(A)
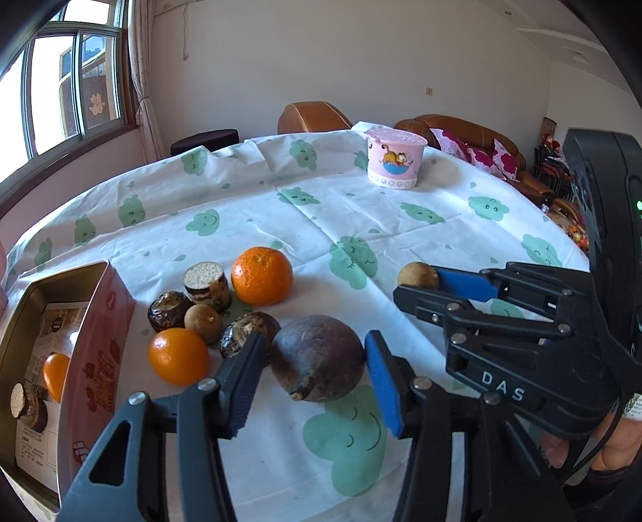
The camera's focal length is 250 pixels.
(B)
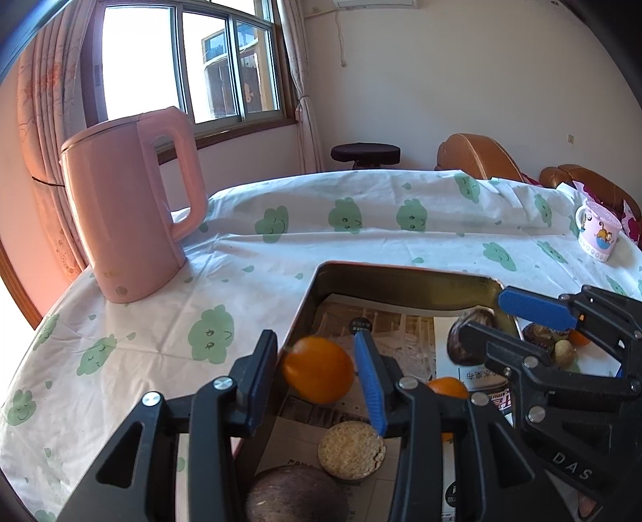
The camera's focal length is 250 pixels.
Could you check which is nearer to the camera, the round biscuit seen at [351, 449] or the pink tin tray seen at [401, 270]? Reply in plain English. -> Depth-wise, of the round biscuit seen at [351, 449] and the pink tin tray seen at [401, 270], the nearer is the round biscuit.
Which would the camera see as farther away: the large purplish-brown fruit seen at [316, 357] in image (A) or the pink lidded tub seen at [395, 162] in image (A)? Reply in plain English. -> Comparing the pink lidded tub seen at [395, 162] in image (A) and the large purplish-brown fruit seen at [316, 357] in image (A), the more distant object is the pink lidded tub.
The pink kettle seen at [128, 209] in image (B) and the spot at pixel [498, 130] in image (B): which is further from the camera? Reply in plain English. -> As for the pink kettle seen at [128, 209] in image (B) and the spot at pixel [498, 130] in image (B), the farther away is the spot at pixel [498, 130] in image (B).
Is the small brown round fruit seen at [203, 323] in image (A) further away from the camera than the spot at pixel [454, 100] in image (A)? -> Nope.
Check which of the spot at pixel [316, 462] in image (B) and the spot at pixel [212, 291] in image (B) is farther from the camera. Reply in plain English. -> Of the spot at pixel [316, 462] in image (B) and the spot at pixel [212, 291] in image (B), the one with the larger depth is the spot at pixel [212, 291] in image (B).
